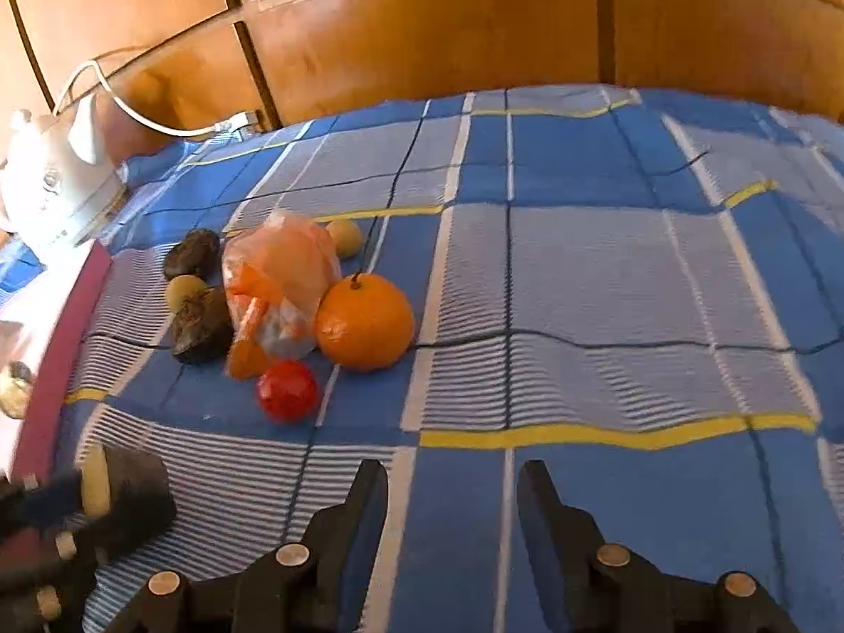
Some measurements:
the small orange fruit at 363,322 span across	0.041 m
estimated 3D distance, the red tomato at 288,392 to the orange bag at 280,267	0.051 m
